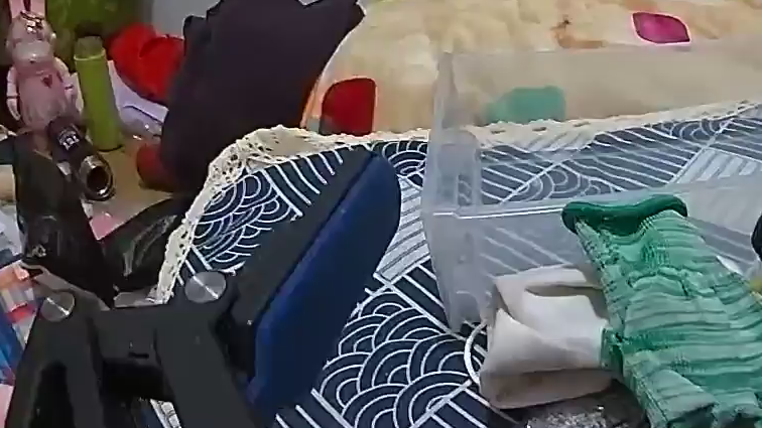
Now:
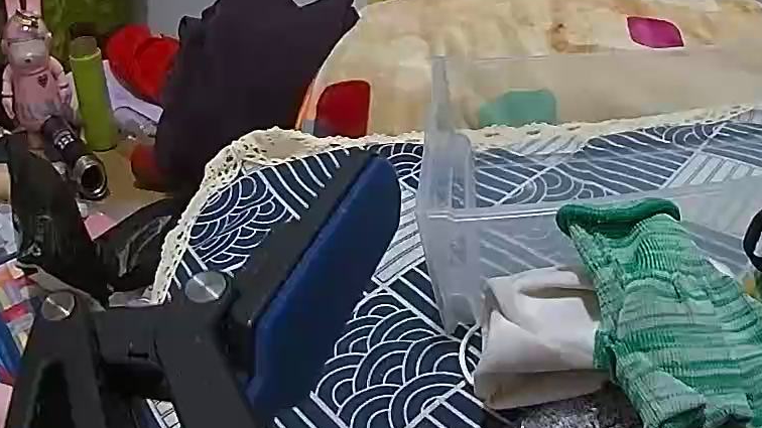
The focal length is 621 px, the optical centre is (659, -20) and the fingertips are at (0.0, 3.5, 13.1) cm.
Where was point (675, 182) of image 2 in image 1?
[683, 179]
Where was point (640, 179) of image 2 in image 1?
[647, 175]
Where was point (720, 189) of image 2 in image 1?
[728, 185]
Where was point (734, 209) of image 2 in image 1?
[742, 206]
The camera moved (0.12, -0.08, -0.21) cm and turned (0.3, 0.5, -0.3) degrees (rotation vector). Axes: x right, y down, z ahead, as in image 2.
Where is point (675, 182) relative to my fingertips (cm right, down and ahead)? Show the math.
Same point in image 1: (683, 179)
Lens distortion: small
Without the rotation = (683, 179) rotated by (-0.3, -0.5, 0.3) degrees = (677, 183)
Disparity in x = 677 - 675 = 2 px, too small to triangulate
Depth ~ 38.1 cm
Right of the camera ~ 1.0 cm
Down from the camera ~ 12.9 cm
Offset = (right, down, depth) - fingertips = (1.0, 12.9, 38.1) - (0.0, 3.5, 13.1) = (1.0, 9.4, 25.0) cm
Between the fingers? no
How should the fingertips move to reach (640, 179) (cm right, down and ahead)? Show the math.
Same point in image 1: (647, 175)
Lens distortion: small
Without the rotation = (647, 175) rotated by (-0.3, -0.5, 0.3) degrees = (641, 179)
Disparity in x = 641 - 640 = 1 px, too small to triangulate
Depth ~ 38.3 cm
Right of the camera ~ -1.2 cm
Down from the camera ~ 12.8 cm
Offset = (right, down, depth) - fingertips = (-1.2, 12.8, 38.3) - (0.0, 3.5, 13.1) = (-1.2, 9.3, 25.2) cm
Between the fingers? no
